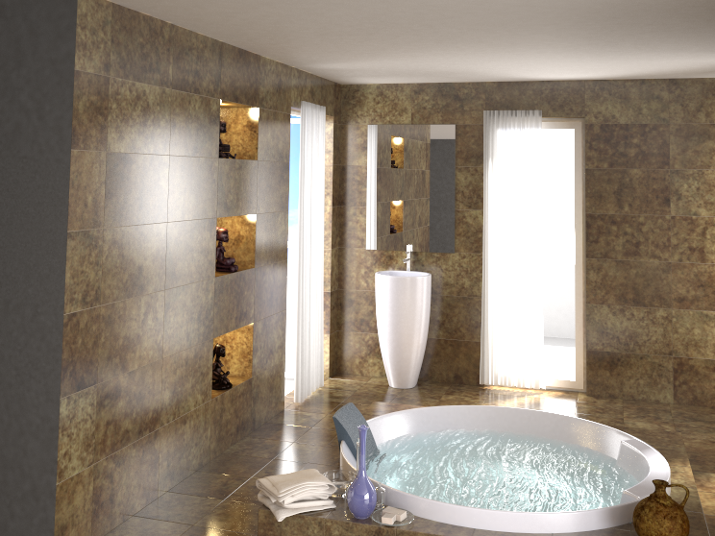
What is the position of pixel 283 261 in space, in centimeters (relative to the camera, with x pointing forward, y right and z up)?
(610, -54, 5)

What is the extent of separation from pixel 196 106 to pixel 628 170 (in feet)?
11.8

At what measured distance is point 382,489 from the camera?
4.21 metres

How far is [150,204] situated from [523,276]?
3.54m

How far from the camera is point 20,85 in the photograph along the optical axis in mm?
3658

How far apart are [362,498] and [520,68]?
3.33 meters

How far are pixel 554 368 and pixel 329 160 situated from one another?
9.35 ft

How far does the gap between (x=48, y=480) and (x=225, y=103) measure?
2.44 meters

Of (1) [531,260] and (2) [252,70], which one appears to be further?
(1) [531,260]

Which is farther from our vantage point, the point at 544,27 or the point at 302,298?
the point at 302,298

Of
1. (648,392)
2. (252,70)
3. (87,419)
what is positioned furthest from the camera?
(648,392)

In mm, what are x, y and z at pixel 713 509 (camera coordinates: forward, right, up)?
(4638, 1842, -1219)

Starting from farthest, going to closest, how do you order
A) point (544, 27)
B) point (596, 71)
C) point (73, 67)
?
point (596, 71) > point (544, 27) > point (73, 67)

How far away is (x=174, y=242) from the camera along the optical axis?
4.56 m

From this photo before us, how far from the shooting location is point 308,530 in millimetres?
4121

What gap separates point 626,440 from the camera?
5052mm

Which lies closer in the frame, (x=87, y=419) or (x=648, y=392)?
(x=87, y=419)

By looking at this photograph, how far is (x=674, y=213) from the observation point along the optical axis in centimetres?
650

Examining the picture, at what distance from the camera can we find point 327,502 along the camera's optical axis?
4.18 meters

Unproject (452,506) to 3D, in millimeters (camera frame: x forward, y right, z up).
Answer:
(4049, 428, -1057)

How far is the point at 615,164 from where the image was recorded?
21.6 feet

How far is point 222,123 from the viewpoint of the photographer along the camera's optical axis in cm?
519

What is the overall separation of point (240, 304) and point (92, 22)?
2.28m
